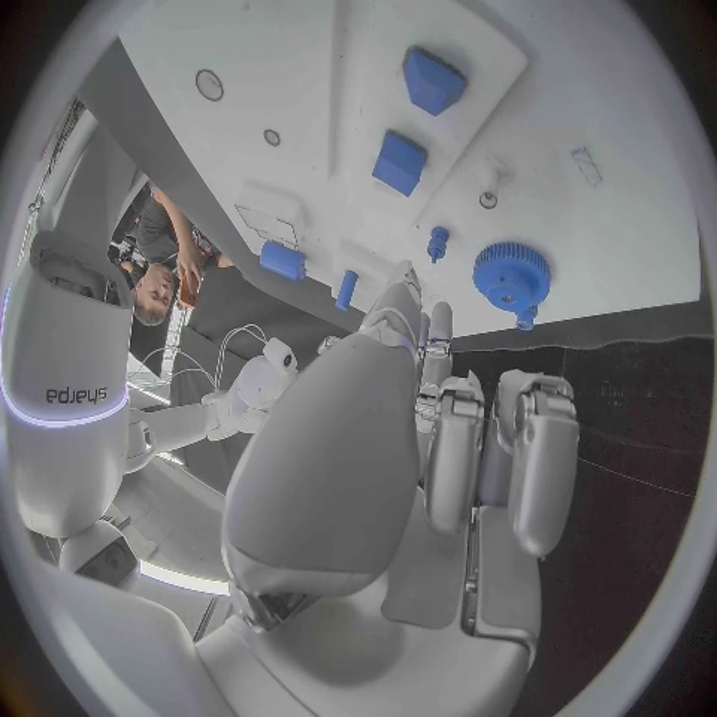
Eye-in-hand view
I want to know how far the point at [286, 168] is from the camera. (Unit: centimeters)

Roughly 12.1 centimeters.

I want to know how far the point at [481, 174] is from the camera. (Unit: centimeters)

Roughly 7.7 centimeters.

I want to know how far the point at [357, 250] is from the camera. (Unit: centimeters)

Roughly 19.5 centimeters.

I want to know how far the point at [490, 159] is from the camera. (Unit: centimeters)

Roughly 7.0 centimeters.

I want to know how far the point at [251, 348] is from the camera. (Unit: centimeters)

Roughly 119.2 centimeters.

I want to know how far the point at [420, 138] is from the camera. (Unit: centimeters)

Roughly 7.1 centimeters.

